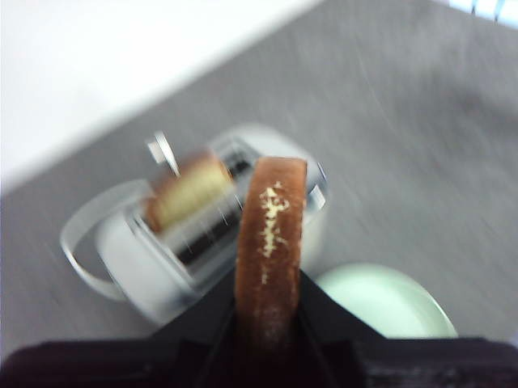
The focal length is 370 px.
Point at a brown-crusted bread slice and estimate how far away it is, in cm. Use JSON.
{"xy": [270, 232], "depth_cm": 8.9}
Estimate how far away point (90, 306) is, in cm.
54.0
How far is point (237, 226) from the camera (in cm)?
38.7
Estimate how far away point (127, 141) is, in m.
0.698
